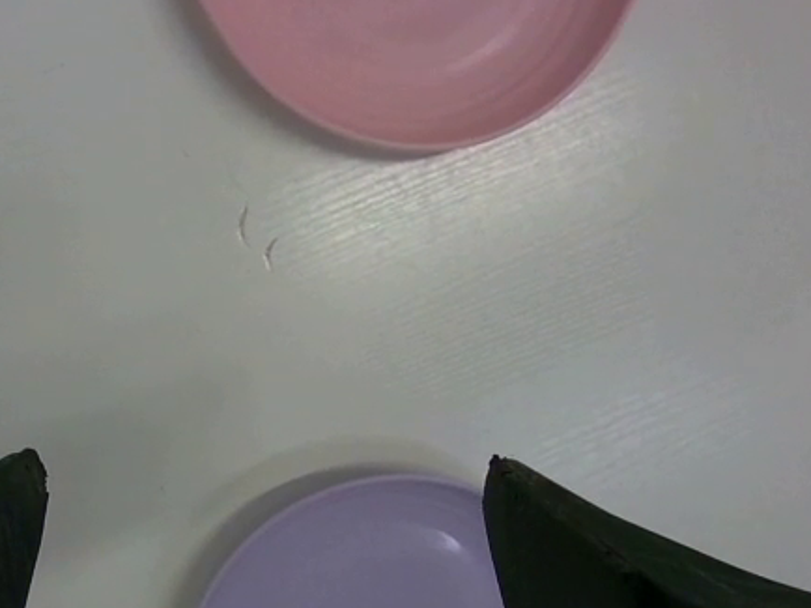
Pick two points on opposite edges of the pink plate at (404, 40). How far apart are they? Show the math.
Physical size ≈ 16.3 cm
Edge pixels: (227, 42), (608, 42)
Size in pixels = 608 - 227 = 381 px
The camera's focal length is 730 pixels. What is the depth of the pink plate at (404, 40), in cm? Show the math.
Depth = focal length · physical size / size in pixels = 730 · 16.3 / 381 = 31.2 cm
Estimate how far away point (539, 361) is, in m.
0.352
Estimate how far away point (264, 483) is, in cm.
34.5
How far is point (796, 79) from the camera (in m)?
0.344
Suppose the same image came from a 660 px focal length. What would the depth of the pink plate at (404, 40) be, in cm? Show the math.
Depth = focal length · physical size / size in pixels = 660 · 16.3 / 381 = 28.2 cm
